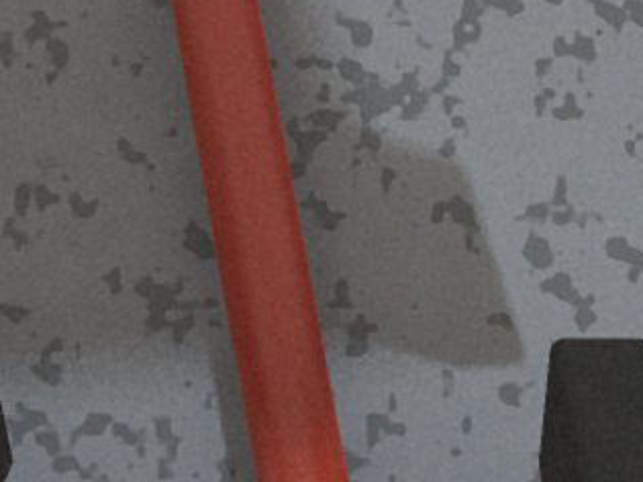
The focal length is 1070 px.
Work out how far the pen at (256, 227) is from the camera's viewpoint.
10.6 cm.
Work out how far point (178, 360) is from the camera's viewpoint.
11.4 cm.
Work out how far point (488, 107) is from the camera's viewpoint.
11.7 cm.
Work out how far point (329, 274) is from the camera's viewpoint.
11.5 cm.
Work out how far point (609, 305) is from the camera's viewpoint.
11.6 cm.
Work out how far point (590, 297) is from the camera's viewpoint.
11.6 cm.
